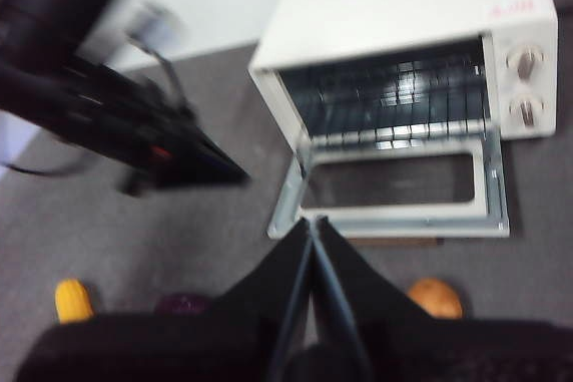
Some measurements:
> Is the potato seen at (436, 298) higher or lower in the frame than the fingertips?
Lower.
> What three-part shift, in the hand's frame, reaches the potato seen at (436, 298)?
12.0 centimeters right; 23.9 centimeters down; 24.9 centimeters forward.
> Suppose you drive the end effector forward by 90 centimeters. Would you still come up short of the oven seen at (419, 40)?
No.
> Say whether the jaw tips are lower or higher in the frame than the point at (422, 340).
Higher.
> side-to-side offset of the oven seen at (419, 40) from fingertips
11.4 centimeters right.
